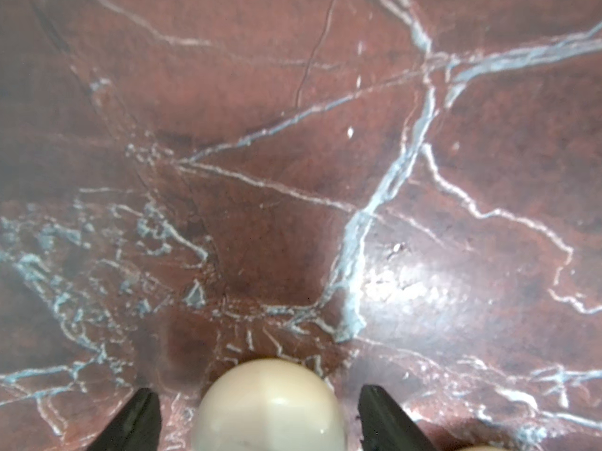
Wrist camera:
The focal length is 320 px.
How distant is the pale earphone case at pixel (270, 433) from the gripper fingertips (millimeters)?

9

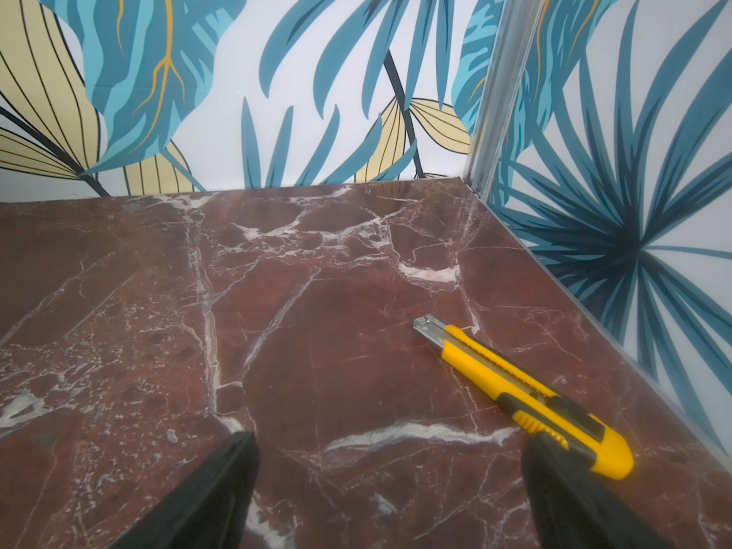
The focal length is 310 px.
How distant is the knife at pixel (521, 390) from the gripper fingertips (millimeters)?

155

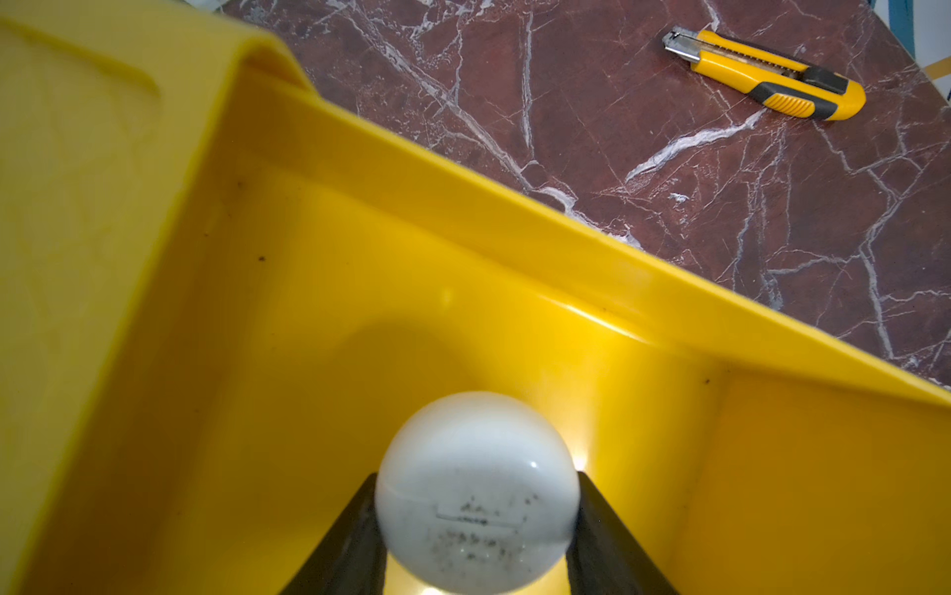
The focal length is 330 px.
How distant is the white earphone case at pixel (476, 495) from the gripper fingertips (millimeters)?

26

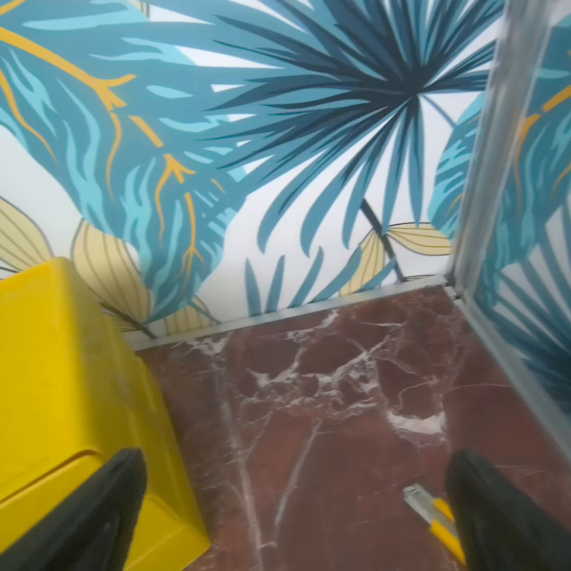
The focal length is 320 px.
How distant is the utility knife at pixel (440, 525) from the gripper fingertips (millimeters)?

288

